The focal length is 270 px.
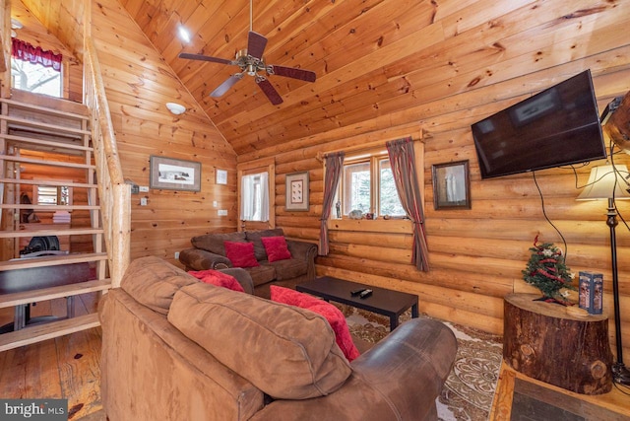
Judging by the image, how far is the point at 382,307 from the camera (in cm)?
224

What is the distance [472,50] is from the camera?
2.60 m

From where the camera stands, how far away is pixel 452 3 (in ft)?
7.84

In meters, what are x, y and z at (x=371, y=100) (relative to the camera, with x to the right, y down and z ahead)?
(0.73, -1.43, 3.50)

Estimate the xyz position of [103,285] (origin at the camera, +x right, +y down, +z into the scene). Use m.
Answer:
(-1.87, 0.66, 2.39)

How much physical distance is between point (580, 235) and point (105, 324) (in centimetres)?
363

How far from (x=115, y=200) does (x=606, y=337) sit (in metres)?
3.80

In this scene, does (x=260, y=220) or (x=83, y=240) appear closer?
(x=260, y=220)

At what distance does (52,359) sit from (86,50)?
12.6ft

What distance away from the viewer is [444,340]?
124 centimetres

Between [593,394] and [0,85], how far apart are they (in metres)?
6.22

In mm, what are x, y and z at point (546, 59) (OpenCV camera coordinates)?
(2054, -1335, 2398)

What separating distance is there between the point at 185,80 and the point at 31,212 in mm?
5160

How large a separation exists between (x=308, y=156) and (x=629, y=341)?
4.06 meters

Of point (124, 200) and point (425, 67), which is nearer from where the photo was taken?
point (124, 200)

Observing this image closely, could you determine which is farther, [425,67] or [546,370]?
[425,67]

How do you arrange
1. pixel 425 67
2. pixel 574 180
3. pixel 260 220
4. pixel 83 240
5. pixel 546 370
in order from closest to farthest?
pixel 546 370 → pixel 574 180 → pixel 425 67 → pixel 260 220 → pixel 83 240

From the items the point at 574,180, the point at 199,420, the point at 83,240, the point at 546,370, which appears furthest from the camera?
the point at 83,240

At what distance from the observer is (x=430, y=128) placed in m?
3.21

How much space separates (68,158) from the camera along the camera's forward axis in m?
6.25

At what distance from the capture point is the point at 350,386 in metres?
0.84

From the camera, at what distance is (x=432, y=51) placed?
9.00ft

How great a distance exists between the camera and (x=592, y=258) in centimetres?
231
